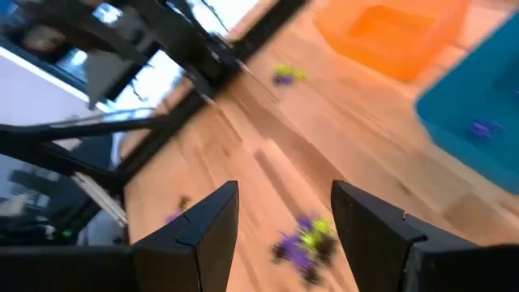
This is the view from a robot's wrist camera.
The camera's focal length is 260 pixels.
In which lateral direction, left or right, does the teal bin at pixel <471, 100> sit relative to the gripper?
right
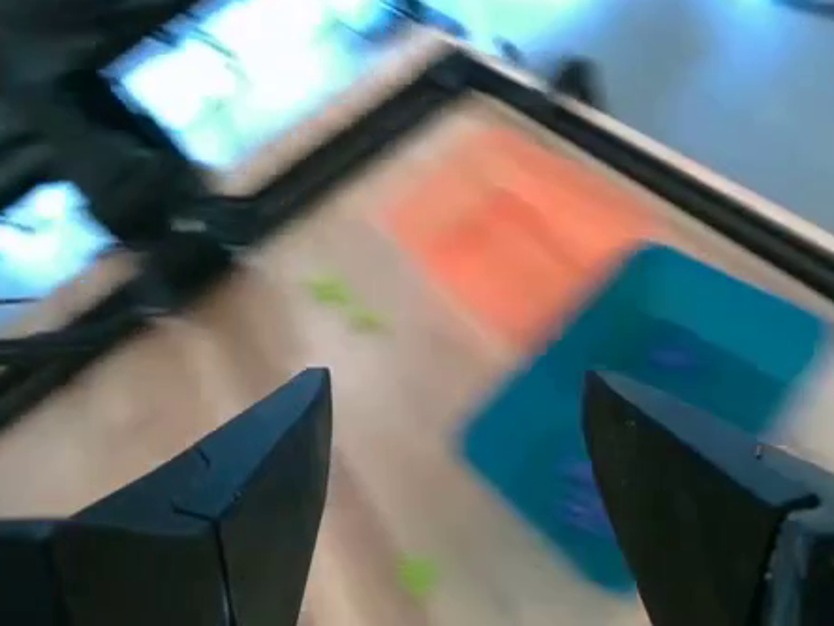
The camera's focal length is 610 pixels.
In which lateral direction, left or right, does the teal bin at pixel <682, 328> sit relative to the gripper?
right
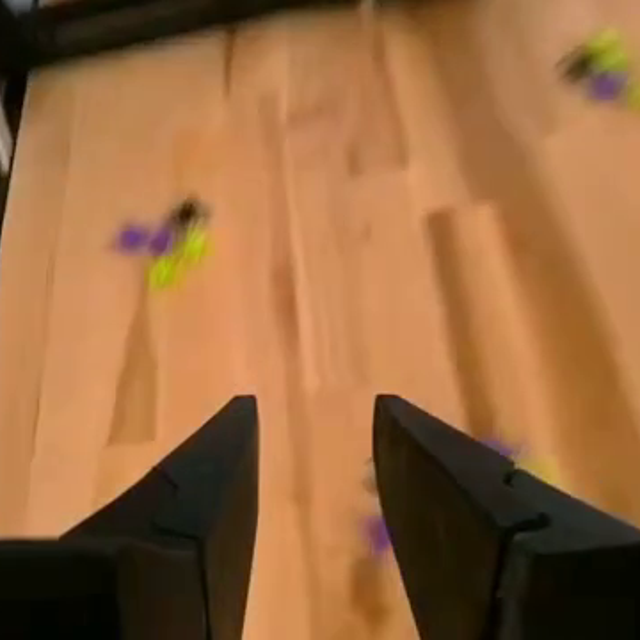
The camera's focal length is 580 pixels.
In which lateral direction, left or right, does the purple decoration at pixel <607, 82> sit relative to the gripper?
right
